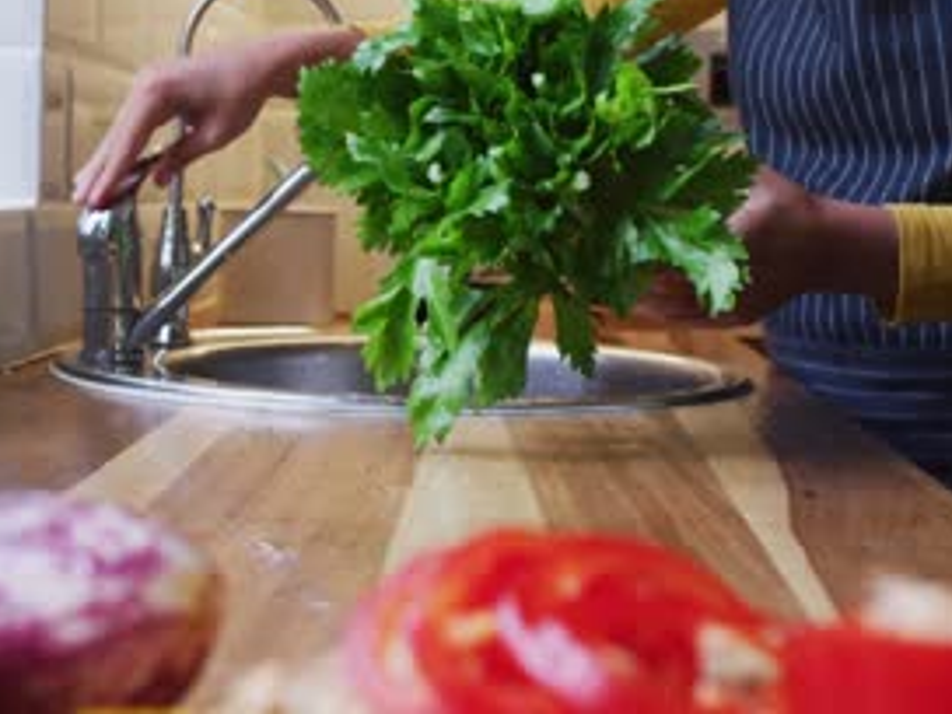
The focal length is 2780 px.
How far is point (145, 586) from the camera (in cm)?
85.8
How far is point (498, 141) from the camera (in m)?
1.33
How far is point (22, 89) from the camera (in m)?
1.87
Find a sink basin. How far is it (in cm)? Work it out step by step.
Position in the image: (355, 390)
Edge pixels: (54, 369), (747, 383)
Apparent size = sqrt((747 - 54)^2 + (383 - 369)^2) = 693 px
Physical size: about 48.0 cm
Distance from the camera = focal length * physical size / apparent size = 2780 * 48.0 / 693 = 192.6 cm
